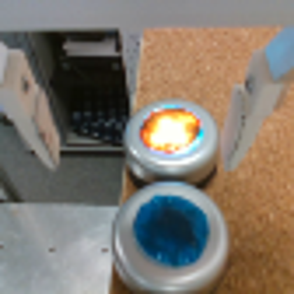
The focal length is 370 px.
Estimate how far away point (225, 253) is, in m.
0.21
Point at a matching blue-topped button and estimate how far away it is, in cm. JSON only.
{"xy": [173, 232], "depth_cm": 20.5}
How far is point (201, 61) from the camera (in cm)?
36.4
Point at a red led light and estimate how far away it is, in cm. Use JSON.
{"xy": [176, 134], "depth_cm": 25.5}
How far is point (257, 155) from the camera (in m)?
0.29
